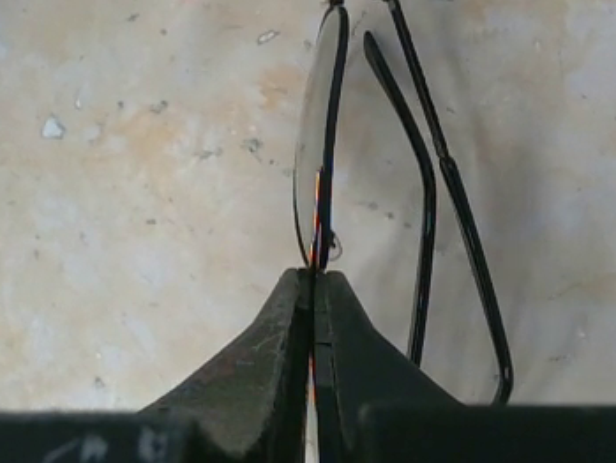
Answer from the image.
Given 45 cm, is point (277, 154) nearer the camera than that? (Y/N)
Y
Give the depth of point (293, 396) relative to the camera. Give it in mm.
Approx. 85 mm
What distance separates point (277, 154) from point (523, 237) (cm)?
Approx. 7.4 cm
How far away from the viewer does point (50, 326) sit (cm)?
Approx. 25.4 cm
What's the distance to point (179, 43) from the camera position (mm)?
Approx. 210 mm
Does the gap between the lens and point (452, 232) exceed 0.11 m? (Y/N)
Y
